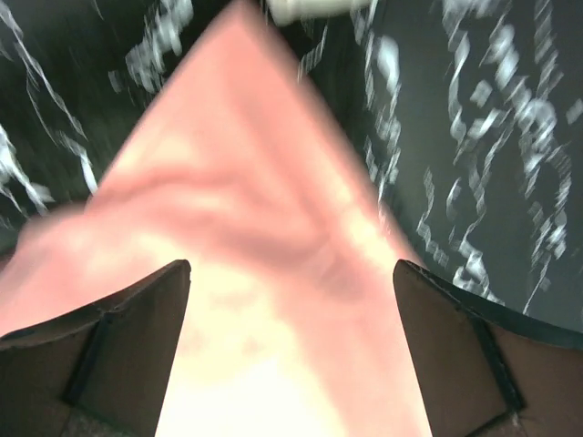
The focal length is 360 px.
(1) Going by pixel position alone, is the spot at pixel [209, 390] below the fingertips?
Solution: yes
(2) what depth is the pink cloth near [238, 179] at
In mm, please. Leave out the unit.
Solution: 235
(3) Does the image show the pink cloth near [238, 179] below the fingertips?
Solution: no
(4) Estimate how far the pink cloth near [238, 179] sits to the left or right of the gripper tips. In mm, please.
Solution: 35 left
